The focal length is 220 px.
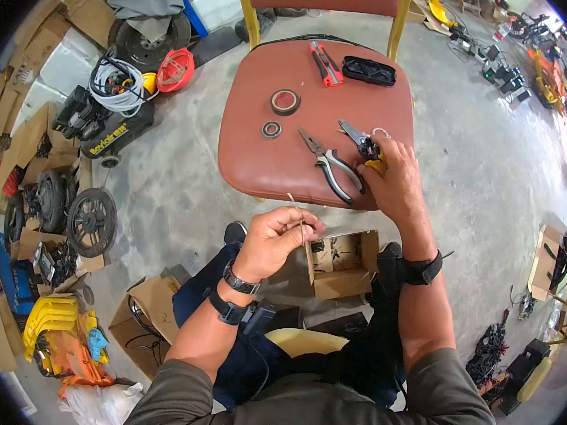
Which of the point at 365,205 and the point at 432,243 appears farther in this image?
the point at 365,205

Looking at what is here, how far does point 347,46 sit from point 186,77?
32.33 inches

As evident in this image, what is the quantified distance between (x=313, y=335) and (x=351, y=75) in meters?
0.659

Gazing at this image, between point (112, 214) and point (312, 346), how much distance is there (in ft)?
3.835

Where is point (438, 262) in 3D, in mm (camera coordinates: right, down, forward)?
(226, 72, 253)

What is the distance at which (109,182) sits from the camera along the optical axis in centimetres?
97.6

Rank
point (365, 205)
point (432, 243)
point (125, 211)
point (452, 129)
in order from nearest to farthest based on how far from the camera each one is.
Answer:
point (432, 243) < point (365, 205) < point (452, 129) < point (125, 211)

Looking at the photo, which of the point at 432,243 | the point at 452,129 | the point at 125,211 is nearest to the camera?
the point at 432,243

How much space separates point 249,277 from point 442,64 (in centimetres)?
131.6

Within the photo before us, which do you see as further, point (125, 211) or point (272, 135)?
point (125, 211)

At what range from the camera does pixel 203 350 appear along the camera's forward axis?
27.1 centimetres

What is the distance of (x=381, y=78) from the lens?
348 mm

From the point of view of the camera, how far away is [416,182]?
0.272 m

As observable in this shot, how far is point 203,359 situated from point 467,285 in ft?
3.522

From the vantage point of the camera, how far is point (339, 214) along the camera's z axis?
806 millimetres

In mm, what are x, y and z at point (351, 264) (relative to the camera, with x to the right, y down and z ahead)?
(256, 197, 773)

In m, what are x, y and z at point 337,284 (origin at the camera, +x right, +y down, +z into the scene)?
(0.176, 0.234, 0.666)

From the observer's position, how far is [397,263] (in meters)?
0.298

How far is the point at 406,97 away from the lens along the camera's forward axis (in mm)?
352

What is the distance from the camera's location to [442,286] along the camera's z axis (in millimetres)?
251

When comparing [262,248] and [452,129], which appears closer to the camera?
[262,248]

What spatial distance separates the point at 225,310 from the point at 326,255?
556mm

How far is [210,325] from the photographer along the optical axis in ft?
0.945
